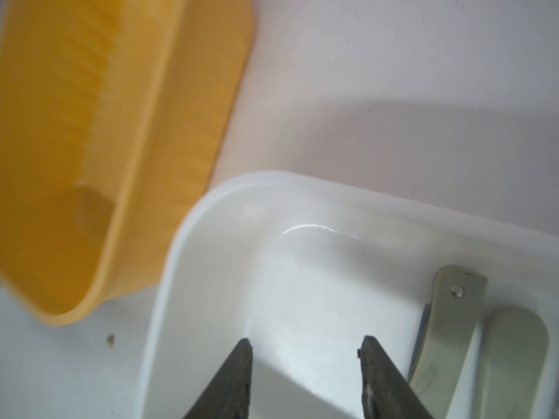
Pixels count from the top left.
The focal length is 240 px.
please estimate depth for the surface at <129, 97>
Roughly is fine. Write numbers in words. two hundred eight millimetres
How far away does the surface at <246, 39> sit from the point where this was shot? Roughly is fine. Write numbers in words. one hundred sixty-two millimetres
how far the surface at <343, 131> from the surface at <479, 345>
Roughly is fine. Write numbers in words. one hundred twenty-four millimetres
Checking: how far is the surface at <503, 174> from my camera right now? Roughly is fine. Write numbers in words. one hundred thirteen millimetres
Tell me the distance between the surface at <503, 174> and the surface at <189, 131>. Roughly is fine. Write numbers in words. one hundred sixty-eight millimetres
Compute the norm of the vector from the surface at <246, 39> to the surface at <27, 25>. Roughly is fine. Write numbers in words. one hundred sixty-seven millimetres
When you look at this photo, can you tell me which of the two, the surface at <343, 131> or the surface at <27, 25>, is positioned farther away from the camera that took it? the surface at <27, 25>
At what distance from the camera does the surface at <189, 131> appear? Roughly is fine. Write numbers in words. one hundred forty-three millimetres
